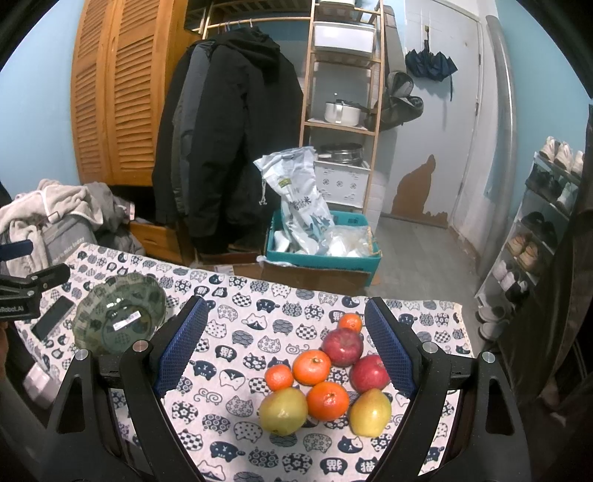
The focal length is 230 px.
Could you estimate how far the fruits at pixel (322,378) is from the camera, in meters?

0.310 meters

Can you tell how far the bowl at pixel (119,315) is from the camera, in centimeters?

39.8 centimeters

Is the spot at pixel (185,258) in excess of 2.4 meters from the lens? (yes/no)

no

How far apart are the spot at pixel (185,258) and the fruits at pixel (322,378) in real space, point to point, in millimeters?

926 millimeters

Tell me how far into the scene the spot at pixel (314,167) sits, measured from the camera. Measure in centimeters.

82.2 centimeters

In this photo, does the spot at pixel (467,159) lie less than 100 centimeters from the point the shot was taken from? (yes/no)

no

